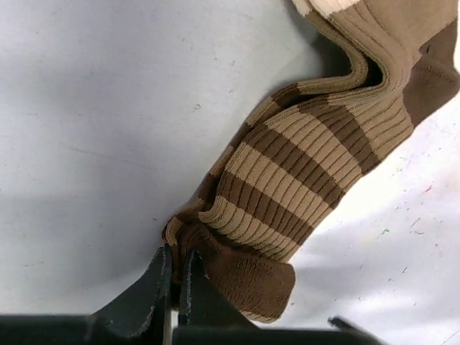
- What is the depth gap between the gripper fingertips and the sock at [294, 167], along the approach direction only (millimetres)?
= 34
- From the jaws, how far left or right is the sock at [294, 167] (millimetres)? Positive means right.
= +49
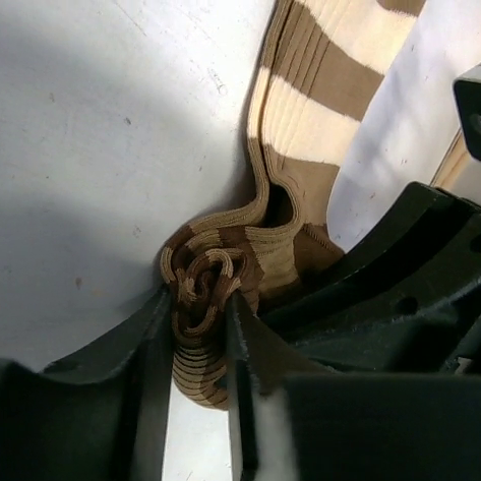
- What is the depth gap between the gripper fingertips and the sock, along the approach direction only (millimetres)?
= 76
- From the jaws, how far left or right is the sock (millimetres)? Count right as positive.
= +49
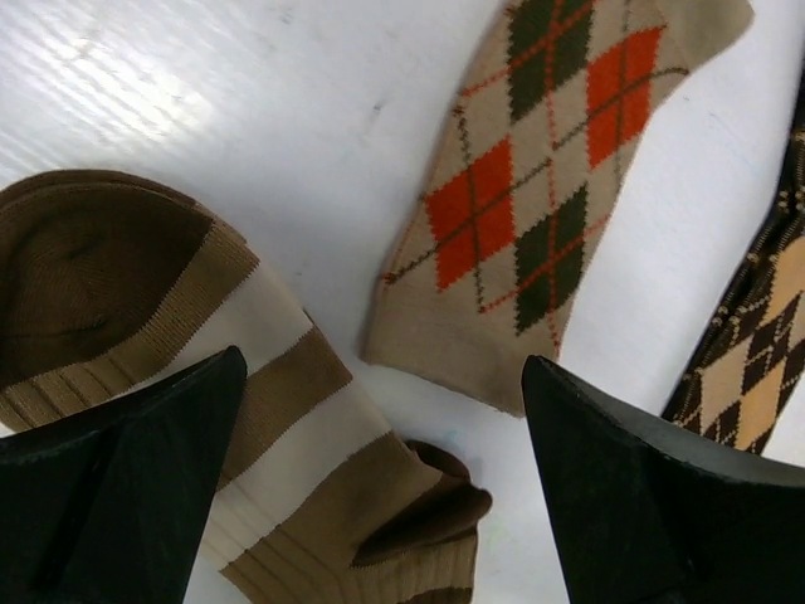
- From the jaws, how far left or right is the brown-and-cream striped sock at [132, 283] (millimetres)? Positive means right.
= -64
